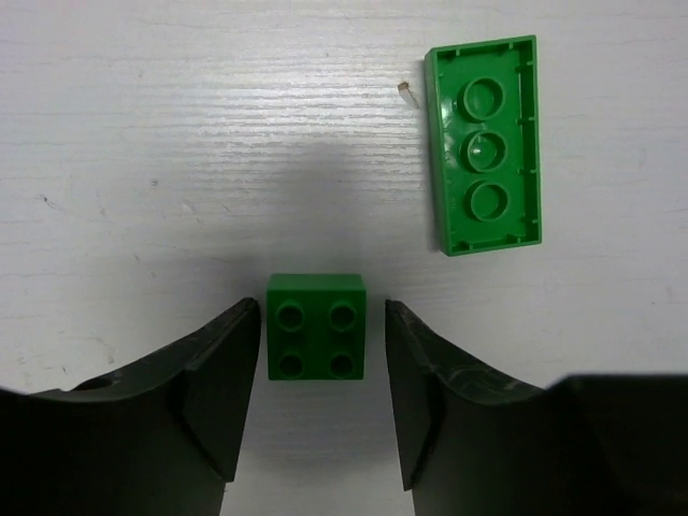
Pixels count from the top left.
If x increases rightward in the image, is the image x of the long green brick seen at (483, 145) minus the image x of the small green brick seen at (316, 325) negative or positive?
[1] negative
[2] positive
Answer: 2
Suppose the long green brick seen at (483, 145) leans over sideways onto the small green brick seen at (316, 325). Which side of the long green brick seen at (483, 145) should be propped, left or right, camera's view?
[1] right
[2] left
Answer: 2
